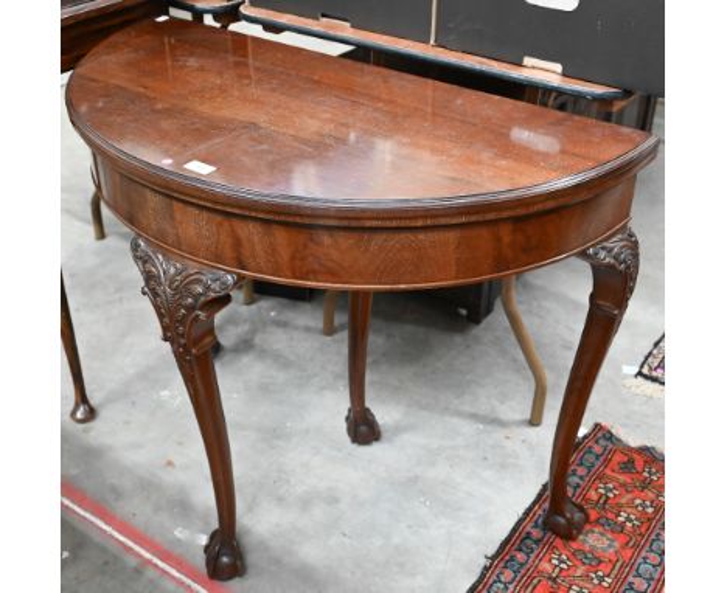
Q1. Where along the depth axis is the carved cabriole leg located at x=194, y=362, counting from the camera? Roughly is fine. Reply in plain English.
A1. 1.9 m or so.

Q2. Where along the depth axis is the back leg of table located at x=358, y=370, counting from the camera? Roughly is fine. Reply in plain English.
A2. 2.5 m or so.

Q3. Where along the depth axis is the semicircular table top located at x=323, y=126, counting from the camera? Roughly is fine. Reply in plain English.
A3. 1.9 m or so.

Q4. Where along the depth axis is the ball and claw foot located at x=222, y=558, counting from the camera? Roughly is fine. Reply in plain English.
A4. 2.2 m or so.

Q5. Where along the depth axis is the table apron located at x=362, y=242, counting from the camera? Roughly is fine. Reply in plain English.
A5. 1.7 m or so.

